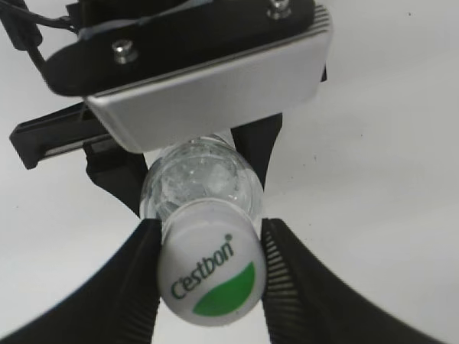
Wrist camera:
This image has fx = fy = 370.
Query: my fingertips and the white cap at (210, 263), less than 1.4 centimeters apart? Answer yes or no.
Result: No
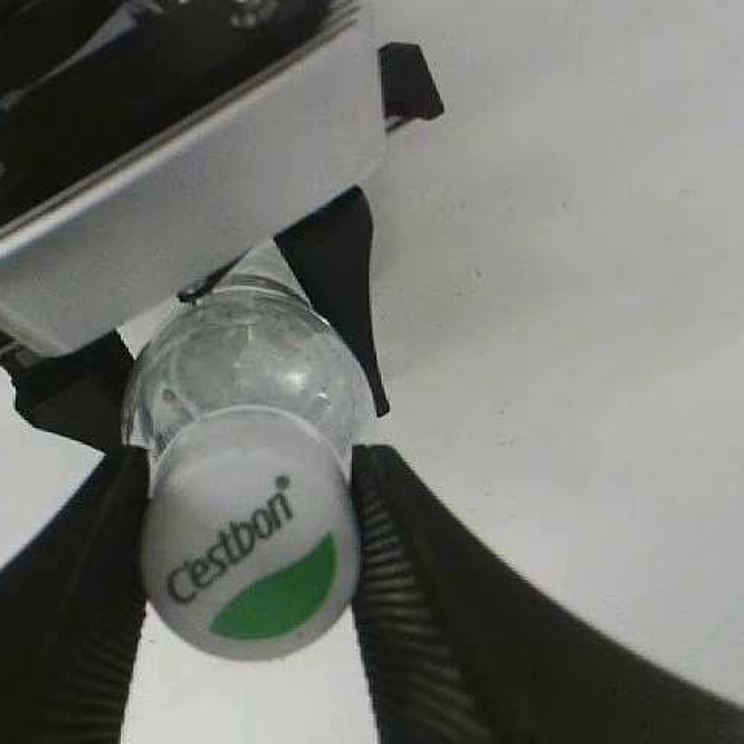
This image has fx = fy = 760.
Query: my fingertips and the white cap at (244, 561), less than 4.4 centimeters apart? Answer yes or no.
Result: Yes
